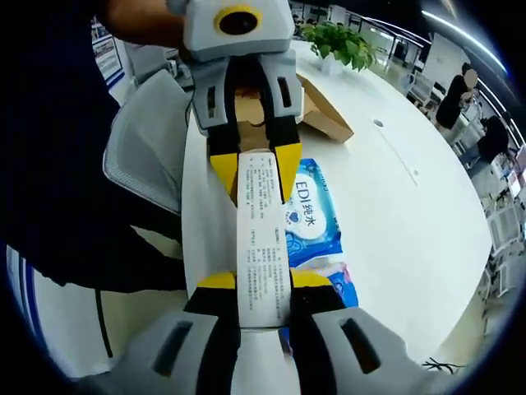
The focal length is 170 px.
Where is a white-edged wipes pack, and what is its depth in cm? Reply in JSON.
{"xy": [263, 247], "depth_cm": 9.2}
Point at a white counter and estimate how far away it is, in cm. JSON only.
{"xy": [394, 197], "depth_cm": 31.0}
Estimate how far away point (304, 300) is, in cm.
6.7
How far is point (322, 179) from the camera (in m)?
0.279
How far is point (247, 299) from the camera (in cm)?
7.5
